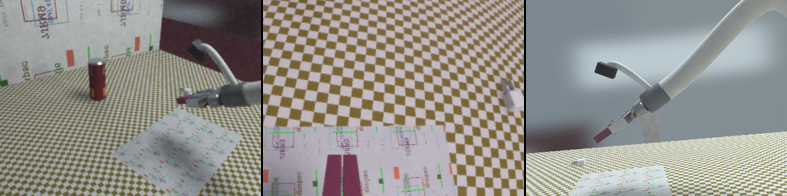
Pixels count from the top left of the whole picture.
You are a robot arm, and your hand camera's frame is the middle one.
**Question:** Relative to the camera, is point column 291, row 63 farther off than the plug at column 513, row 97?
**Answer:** Nope.

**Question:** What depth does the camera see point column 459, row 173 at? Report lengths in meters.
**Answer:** Maybe 0.266 m.

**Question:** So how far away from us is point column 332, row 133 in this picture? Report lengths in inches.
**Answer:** Looks like 9.8 in.

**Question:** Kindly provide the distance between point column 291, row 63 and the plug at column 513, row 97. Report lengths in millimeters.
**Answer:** They're about 254 mm apart.

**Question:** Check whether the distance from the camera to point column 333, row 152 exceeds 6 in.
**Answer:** Yep.

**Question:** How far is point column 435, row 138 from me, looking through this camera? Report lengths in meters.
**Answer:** Approximately 0.276 m.

